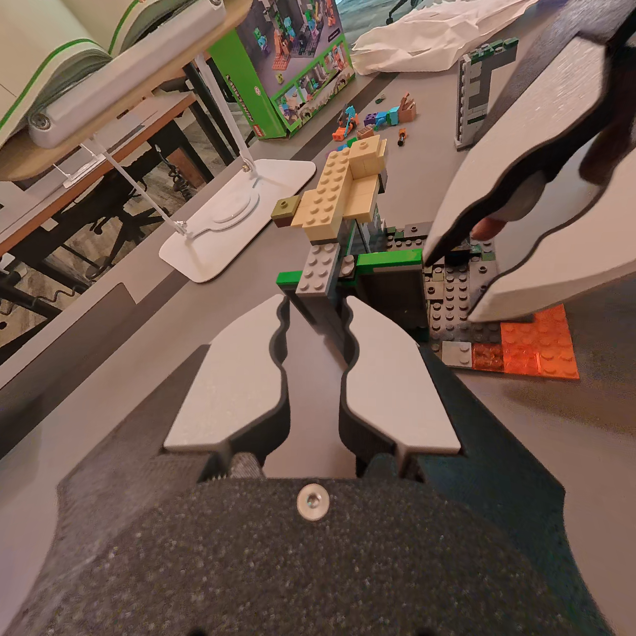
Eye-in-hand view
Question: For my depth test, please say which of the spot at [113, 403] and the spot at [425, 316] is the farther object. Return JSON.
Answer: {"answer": "spot at [113, 403]"}

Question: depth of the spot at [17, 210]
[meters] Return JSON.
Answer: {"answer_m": 1.293}

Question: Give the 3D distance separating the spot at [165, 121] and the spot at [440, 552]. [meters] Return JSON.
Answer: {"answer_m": 1.706}

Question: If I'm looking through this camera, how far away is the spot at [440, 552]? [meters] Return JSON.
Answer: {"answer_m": 0.043}

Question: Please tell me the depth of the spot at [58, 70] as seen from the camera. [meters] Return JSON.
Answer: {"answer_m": 0.198}

